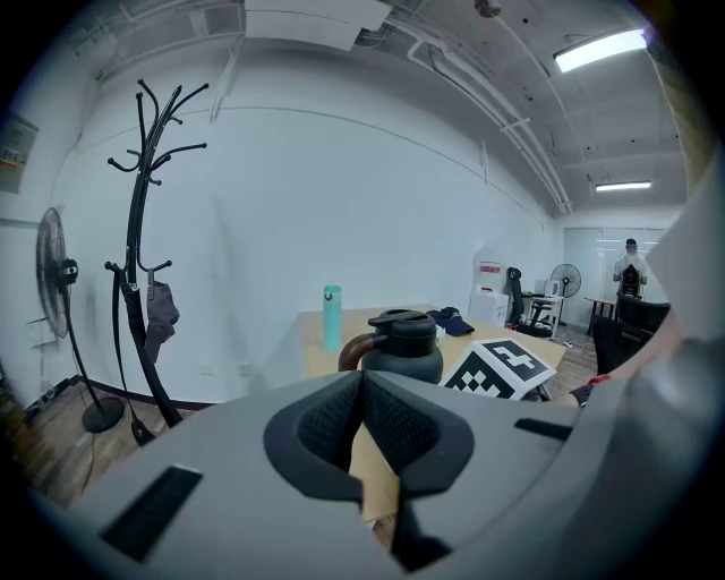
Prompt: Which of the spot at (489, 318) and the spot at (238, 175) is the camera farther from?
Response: the spot at (489, 318)

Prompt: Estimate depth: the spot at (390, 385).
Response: 8.6cm

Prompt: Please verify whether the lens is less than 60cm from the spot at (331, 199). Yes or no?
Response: no

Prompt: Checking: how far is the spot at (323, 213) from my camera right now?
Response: 106.5cm

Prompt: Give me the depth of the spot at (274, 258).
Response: 98.7cm

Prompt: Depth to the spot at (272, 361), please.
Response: 105.6cm

